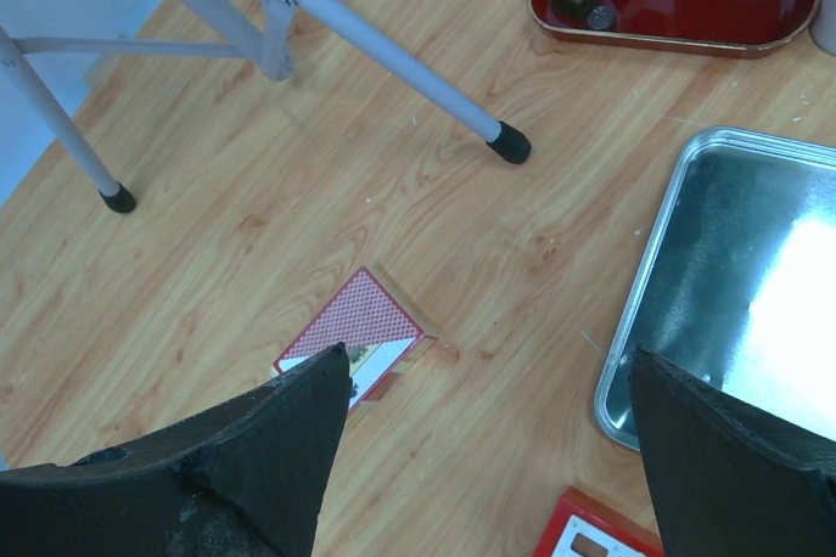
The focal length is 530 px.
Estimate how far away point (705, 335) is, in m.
0.29
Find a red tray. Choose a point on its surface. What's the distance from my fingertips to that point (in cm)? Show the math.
Where the fingertips would meet: pixel (489, 358), depth ≈ 14.9 cm
Red tray: pixel (740, 29), depth ≈ 30.7 cm
Ahead = object depth - fingertip depth = 30.7 - 14.9 = 15.8 cm
Right of the fingertips ≈ 14.7 cm
Down from the fingertips ≈ -17.5 cm
Total distance = √(ahead² + right² + down²) = √(15.8² + 14.7² + (-17.5)²) = 27.8 cm
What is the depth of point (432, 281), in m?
0.34
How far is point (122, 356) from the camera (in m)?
0.41
